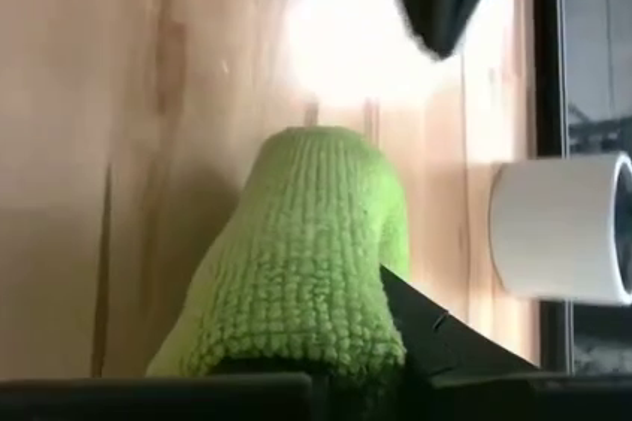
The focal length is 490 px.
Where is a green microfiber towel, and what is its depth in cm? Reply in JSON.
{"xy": [286, 302], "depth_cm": 7.3}
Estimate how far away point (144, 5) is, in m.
0.149
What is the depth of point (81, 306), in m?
0.130
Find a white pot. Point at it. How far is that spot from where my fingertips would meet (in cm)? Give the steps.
Where the fingertips would meet: pixel (355, 276), depth: about 10.9 cm
White pot: pixel (555, 193), depth: about 30.4 cm
Forward = object depth - fingertip depth = 30.4 - 10.9 = 19.5 cm
Right of the fingertips: about 14.5 cm
Down from the fingertips: about -1.9 cm
Straight-line distance = sqrt(forward^2 + right^2 + down^2) = sqrt(19.5^2 + 14.5^2 + (-1.9)^2) = 24.4 cm
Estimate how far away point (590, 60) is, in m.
3.601
